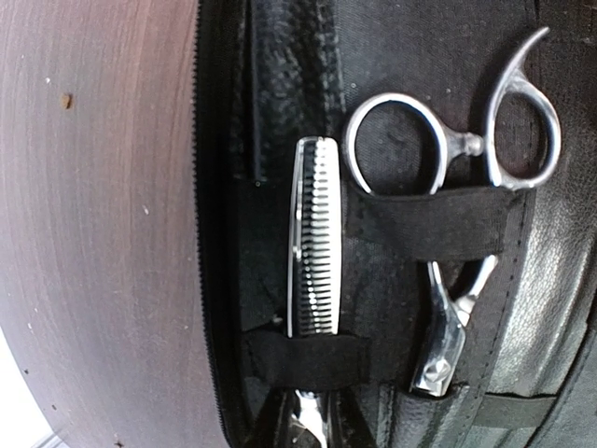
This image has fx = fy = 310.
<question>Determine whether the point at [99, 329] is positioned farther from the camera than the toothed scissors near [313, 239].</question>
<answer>yes</answer>
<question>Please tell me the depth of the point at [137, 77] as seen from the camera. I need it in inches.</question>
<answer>The point at [137, 77] sits about 4.1 in away.</answer>
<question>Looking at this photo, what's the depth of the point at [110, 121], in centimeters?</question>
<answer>Estimated at 11.4 cm.</answer>
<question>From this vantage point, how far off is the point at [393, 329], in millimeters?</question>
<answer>The camera is 91 mm from the point at [393, 329].</answer>
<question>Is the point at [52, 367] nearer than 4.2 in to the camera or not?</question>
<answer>no</answer>
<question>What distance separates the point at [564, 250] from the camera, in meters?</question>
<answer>Looks like 0.069 m.</answer>
